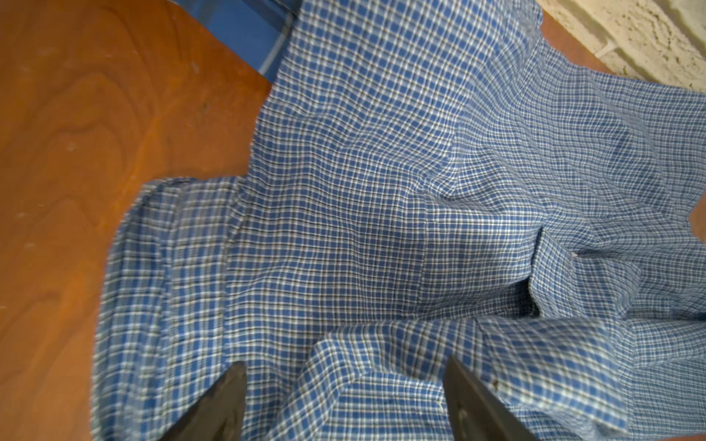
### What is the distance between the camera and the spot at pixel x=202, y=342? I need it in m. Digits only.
0.148

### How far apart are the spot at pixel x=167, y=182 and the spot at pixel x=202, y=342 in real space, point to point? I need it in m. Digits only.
0.092

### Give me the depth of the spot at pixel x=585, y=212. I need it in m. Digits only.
0.293

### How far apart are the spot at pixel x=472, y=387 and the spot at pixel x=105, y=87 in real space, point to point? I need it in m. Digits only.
0.239

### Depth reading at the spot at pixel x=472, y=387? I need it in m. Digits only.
0.074

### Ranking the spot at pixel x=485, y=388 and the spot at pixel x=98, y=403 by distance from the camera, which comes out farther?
spot at pixel x=98, y=403

